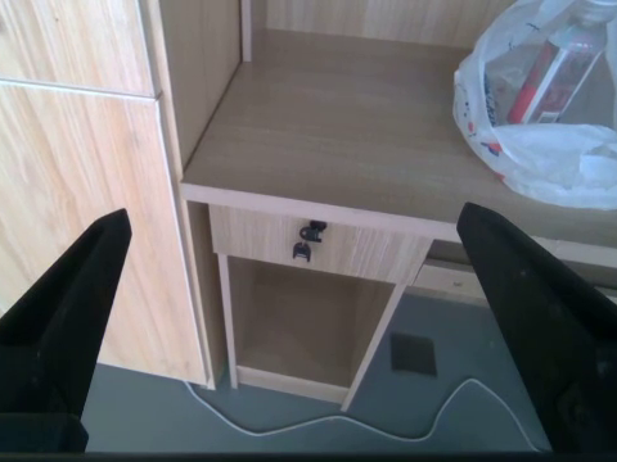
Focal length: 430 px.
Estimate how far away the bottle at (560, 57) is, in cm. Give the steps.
Real size ≈ 5.7 cm
Endpoints: (543, 47), (588, 75)
Apparent size = sqrt((588 - 543)^2 + (75 - 47)^2) = 53 px
Distance = focal length * real size / apparent size = 430 * 5.7 / 53 = 46.2 cm
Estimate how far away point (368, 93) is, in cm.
66.8
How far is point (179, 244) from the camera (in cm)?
57.4
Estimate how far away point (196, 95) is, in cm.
50.2
